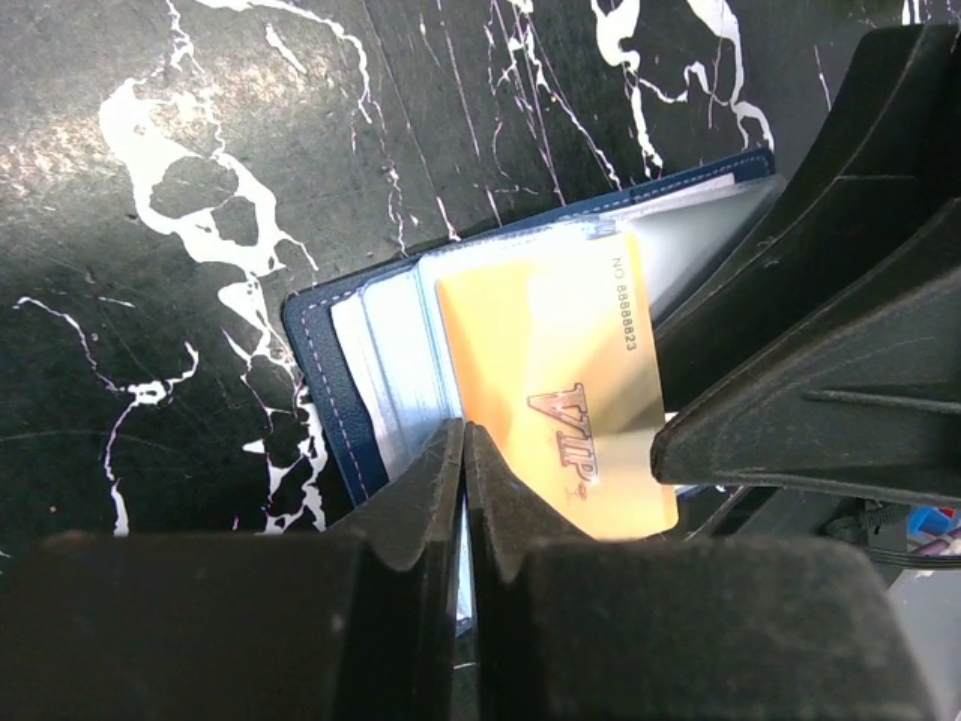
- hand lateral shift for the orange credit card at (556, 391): right by 1 inch
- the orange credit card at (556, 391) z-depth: 6 inches
